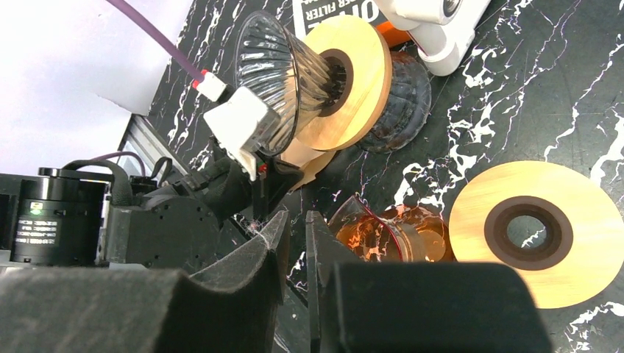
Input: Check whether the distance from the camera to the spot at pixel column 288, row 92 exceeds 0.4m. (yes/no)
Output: No
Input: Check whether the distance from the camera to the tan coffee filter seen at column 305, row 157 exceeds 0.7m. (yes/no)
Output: No
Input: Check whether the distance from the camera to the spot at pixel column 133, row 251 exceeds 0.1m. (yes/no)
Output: Yes
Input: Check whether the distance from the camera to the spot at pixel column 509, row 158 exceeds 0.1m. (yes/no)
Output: Yes
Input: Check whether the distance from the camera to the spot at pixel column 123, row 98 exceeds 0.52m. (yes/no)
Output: Yes
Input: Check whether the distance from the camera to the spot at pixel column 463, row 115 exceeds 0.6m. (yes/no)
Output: No
